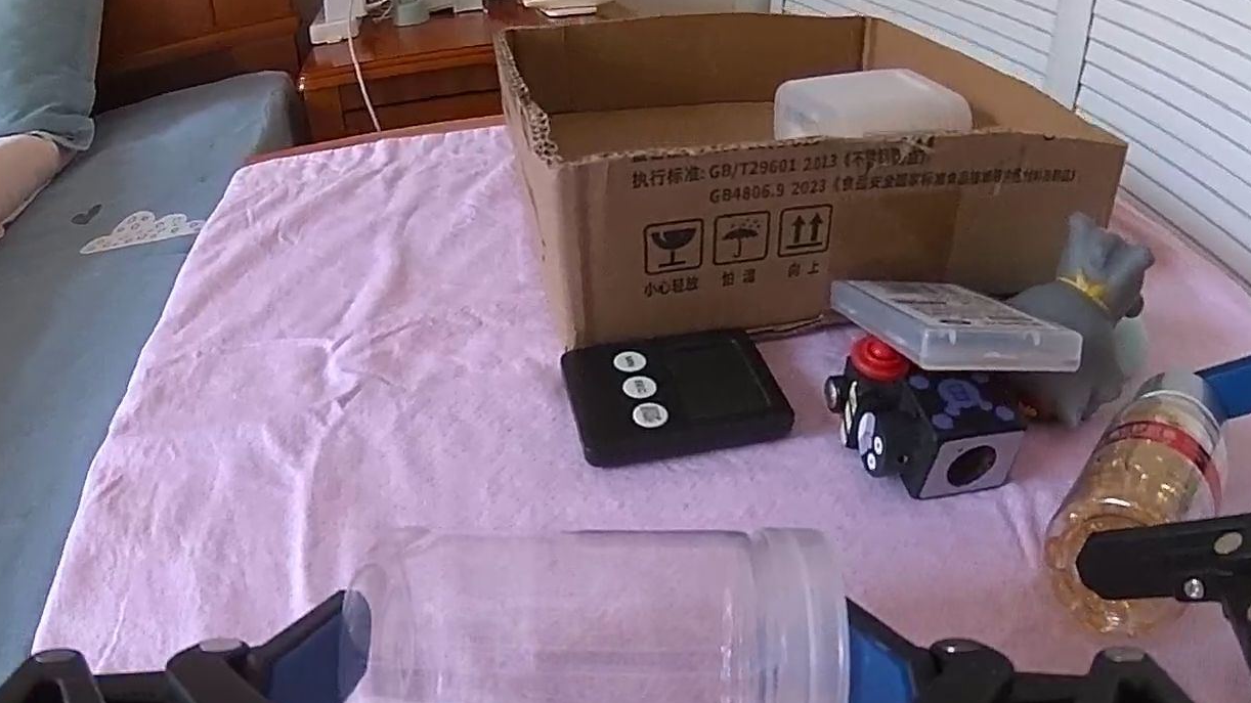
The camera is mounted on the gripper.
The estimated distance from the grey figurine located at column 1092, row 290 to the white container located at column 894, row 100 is 0.15m.
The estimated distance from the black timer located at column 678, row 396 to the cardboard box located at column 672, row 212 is 0.06m.
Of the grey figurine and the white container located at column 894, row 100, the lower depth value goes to the grey figurine.
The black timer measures 0.07m across.
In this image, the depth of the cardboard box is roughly 0.24m.
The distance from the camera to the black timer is 0.25m.
